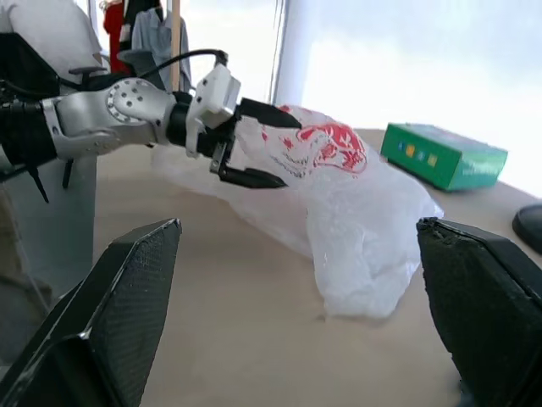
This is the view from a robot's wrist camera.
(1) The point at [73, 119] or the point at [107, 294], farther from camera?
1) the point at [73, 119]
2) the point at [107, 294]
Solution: 1
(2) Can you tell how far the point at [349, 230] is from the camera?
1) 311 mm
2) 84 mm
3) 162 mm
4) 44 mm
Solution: 1
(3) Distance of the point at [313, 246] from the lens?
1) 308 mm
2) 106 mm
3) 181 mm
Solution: 1
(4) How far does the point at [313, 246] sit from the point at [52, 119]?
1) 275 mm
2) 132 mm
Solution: 1
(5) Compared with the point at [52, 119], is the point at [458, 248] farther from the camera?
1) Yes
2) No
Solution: 2
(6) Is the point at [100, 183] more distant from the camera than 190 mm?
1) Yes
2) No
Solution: 1
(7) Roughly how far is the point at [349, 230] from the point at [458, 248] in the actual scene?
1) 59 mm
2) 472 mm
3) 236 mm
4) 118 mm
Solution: 3
